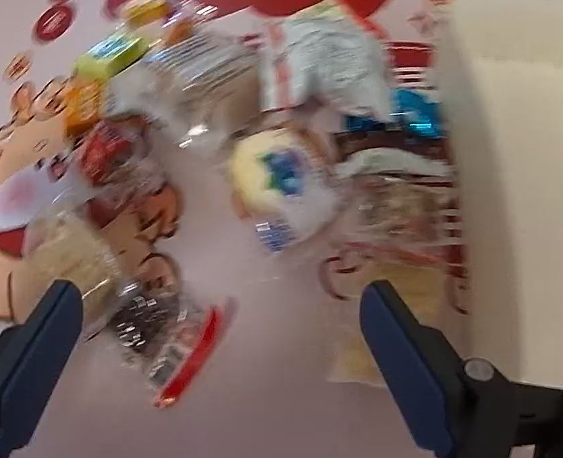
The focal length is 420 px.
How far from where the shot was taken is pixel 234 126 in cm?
27.5

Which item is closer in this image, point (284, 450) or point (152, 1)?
point (284, 450)

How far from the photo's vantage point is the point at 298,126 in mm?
319

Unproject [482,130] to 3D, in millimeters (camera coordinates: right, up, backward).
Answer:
(127, 56, -230)

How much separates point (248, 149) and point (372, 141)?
0.091m

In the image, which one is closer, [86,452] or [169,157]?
[86,452]

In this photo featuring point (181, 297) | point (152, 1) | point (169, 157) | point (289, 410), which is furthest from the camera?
point (152, 1)

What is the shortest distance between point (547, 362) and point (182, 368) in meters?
0.269

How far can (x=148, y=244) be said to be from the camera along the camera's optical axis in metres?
0.296

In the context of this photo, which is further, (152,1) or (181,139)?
(152,1)

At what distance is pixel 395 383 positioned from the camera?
9.5 cm

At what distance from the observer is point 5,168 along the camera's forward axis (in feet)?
1.045

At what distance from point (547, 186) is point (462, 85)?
0.410 ft

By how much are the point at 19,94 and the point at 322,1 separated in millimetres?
325

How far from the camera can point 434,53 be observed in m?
0.307

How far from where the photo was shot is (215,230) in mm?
297

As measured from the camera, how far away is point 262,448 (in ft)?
0.829

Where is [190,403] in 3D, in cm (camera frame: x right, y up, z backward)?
(-5.8, -12.2, -26.2)

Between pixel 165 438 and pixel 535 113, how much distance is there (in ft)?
1.302

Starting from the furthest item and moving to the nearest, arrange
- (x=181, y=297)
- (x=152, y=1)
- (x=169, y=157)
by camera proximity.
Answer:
(x=152, y=1), (x=169, y=157), (x=181, y=297)

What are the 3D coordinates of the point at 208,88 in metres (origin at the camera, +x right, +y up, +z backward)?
(-0.047, 0.093, -0.260)

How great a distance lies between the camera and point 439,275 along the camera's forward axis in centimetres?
26.0

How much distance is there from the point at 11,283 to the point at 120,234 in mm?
108
